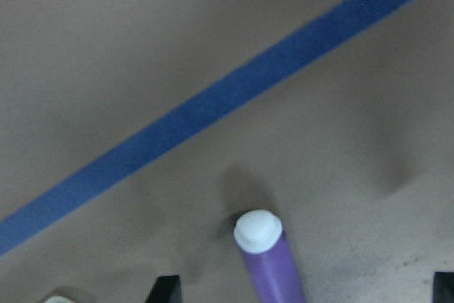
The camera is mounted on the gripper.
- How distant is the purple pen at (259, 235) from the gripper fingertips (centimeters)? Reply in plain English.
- Something like 3.8 cm.
